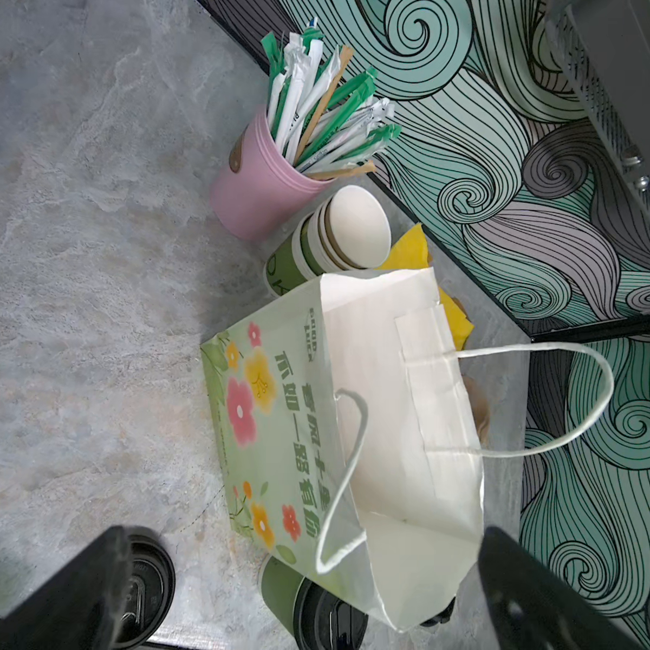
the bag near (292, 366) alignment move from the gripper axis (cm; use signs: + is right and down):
[-1.0, 5.8]
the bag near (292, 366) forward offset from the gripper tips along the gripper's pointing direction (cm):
17.2
